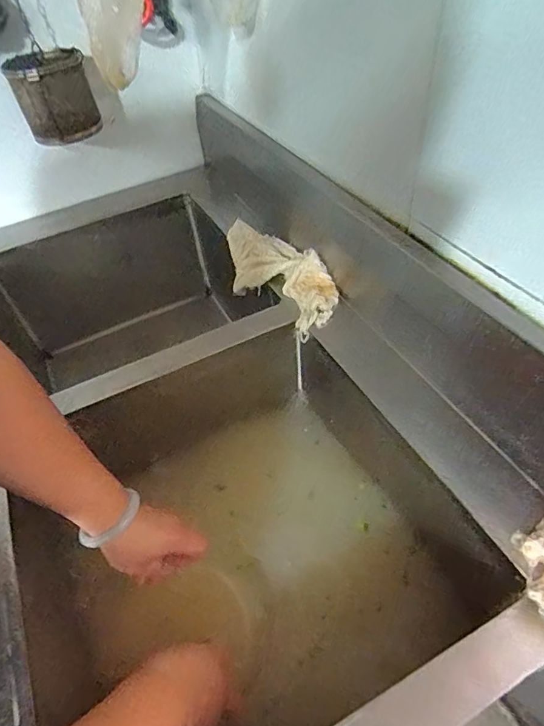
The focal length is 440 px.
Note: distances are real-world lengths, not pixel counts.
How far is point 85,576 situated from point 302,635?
0.884ft

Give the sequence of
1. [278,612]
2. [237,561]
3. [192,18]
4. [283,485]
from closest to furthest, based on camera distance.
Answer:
[278,612] → [237,561] → [283,485] → [192,18]

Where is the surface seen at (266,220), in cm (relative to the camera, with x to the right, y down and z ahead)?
(-0.9, -23.4, 75.2)

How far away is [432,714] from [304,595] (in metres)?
0.220

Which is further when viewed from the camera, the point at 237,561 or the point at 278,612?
the point at 237,561

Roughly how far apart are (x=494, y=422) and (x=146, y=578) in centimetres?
42.0

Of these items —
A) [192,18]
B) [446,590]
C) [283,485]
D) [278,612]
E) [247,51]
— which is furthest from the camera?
[192,18]

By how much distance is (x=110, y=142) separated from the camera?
85.9 cm

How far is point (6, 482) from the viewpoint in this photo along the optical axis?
39.4 cm

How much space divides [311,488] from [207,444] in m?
0.175

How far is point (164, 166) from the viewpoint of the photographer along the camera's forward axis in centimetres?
91.0

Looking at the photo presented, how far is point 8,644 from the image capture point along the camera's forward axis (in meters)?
0.356

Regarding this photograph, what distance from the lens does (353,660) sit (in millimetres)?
447

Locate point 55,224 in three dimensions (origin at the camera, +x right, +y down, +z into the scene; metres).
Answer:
(-0.422, -0.264, 0.876)

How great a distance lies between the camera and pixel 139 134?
0.871m

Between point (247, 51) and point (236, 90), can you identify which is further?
point (236, 90)

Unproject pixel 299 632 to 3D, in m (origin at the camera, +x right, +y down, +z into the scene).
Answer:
(0.031, 0.307, 0.484)

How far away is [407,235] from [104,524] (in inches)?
17.37

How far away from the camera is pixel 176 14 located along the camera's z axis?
77.5 centimetres

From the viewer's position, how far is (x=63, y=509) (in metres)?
0.423

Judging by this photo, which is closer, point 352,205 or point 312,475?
point 352,205

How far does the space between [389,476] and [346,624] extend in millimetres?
178

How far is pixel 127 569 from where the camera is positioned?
464 millimetres
